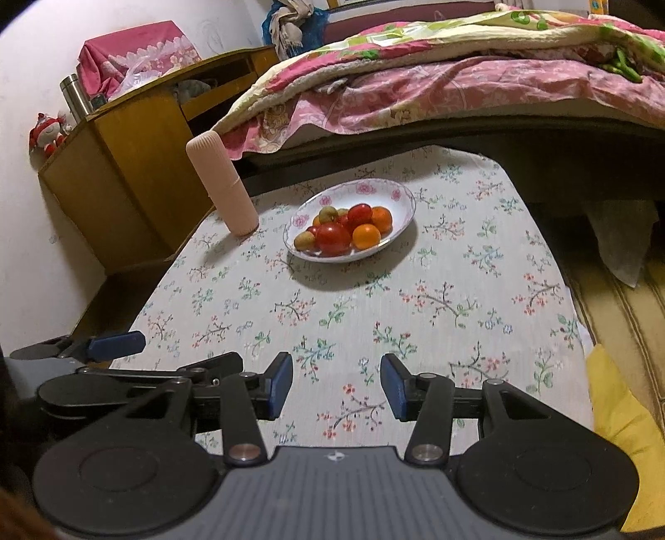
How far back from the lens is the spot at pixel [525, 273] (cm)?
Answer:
roughly 28.0 centimeters
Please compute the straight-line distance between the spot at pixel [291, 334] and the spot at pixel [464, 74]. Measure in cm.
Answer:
roughly 47.7 centimeters
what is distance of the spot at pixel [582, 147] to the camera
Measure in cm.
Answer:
roughly 38.6 centimeters
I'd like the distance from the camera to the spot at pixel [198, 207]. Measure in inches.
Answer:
roughly 37.0 inches
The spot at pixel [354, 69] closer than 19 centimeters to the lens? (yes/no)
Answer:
no
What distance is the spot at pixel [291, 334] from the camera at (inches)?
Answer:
roughly 13.1 inches
